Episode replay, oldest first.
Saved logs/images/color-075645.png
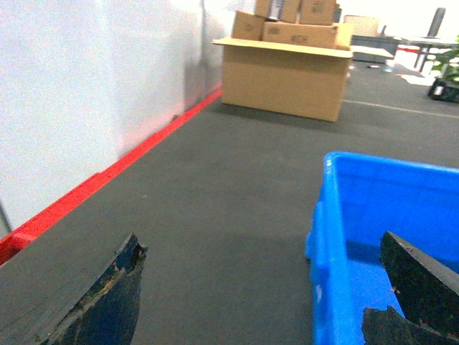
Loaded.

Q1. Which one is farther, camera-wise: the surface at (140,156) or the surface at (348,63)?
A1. surface at (348,63)

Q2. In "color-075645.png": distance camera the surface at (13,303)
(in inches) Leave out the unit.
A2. 15.1

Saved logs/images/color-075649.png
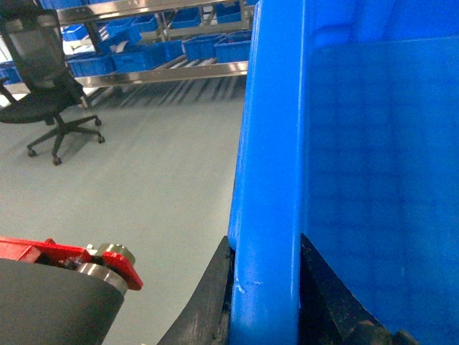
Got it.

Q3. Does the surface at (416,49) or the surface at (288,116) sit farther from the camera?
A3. surface at (416,49)

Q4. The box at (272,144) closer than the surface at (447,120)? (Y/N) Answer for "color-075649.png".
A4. Y

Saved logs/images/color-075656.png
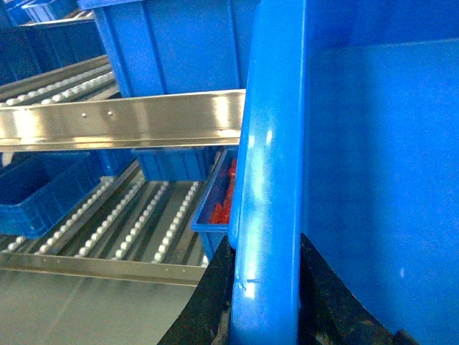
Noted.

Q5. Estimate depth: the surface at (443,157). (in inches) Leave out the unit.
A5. 8.9

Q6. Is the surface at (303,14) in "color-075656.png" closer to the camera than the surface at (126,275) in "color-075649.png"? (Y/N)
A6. Y

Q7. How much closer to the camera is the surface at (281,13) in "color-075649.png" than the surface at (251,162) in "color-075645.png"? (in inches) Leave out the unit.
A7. 26.3

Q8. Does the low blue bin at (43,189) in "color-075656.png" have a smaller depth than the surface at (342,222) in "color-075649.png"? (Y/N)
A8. N

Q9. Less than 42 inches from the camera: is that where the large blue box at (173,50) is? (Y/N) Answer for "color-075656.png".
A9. Y

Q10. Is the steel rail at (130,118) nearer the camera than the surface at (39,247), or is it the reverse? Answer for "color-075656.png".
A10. steel rail at (130,118)

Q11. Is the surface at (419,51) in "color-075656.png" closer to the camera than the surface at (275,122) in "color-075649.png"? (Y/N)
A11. N

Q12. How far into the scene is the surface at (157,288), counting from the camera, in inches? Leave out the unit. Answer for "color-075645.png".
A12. 16.1

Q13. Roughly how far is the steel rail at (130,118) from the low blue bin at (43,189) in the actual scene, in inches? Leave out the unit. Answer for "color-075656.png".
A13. 33.1

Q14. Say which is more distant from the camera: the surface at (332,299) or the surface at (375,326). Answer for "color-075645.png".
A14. surface at (332,299)

